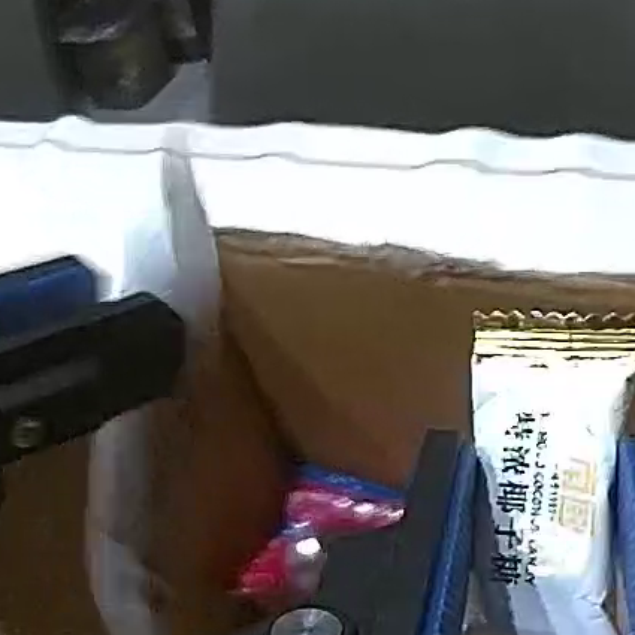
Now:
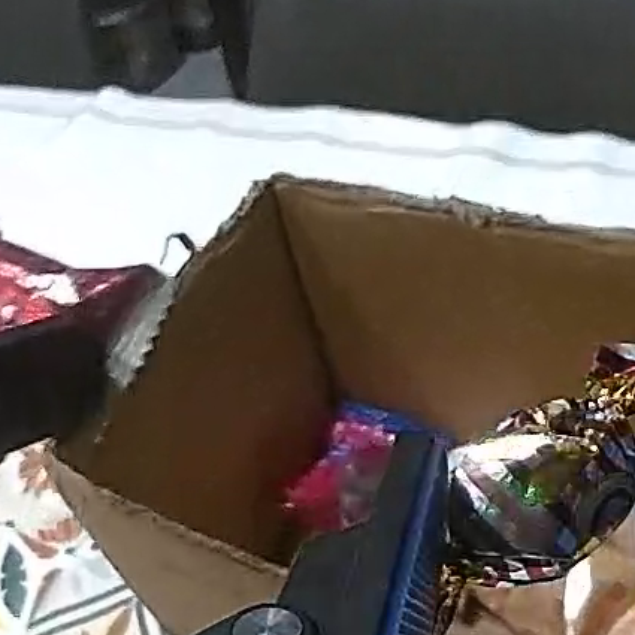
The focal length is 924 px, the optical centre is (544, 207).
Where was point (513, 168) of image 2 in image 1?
[491, 177]
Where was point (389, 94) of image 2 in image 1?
[359, 104]
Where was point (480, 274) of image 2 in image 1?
[431, 329]
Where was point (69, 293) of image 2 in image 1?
moved
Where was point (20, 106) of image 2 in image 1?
out of view
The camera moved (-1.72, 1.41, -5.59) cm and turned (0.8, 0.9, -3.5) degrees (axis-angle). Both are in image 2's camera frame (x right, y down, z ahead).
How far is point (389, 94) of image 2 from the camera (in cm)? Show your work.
In image 1: (359, 104)
Lens distortion: small
Without the rotation = (359, 104) rotated by (-0.8, -0.9, 3.5) degrees = (350, 105)
Disparity in x = 350 - 389 = -39 px
Pixels from centre = 350 - 544 = -194 px
Depth = (focal length · move right - pixels from centre · move ahead) / disparity = (924 · (-1.72) - (-194) · (-5.59)) / (-39) = (-1589.28 - 1084.46) / (-39) = -2673.74 / (-39) = 68.6 cm
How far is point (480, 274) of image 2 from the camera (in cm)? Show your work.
In image 1: (431, 329)
Lens distortion: small
Without the rotation = (431, 329) rotated by (-0.8, -0.9, 3.5) degrees = (408, 335)
Disparity in x = 408 - 480 = -72 px
Pixels from centre = 408 - 544 = -136 px
Depth = (focal length · move right - pixels from centre · move ahead) / disparity = (924 · (-1.72) - (-136) · (-5.59)) / (-72) = (-1589.28 - 760.24) / (-72) = -2349.52 / (-72) = 32.6 cm
